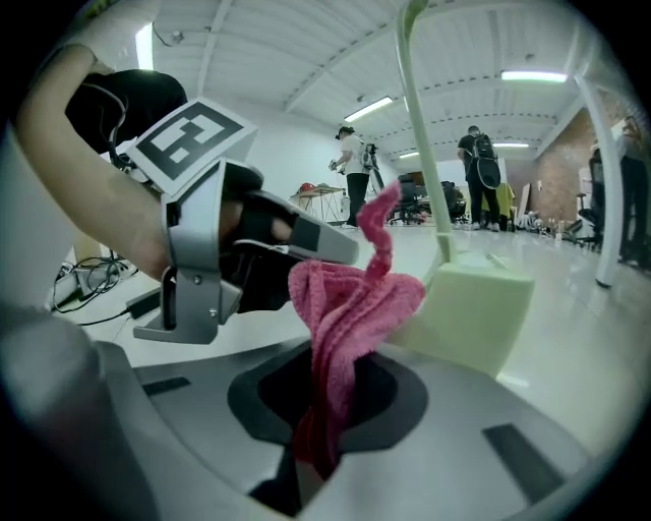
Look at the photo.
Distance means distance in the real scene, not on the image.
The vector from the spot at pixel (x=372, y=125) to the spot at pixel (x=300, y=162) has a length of eight feet.
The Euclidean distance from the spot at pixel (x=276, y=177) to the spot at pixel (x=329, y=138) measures six feet.
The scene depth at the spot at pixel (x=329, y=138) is eleven feet.
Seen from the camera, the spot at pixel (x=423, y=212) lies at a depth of sixteen feet.
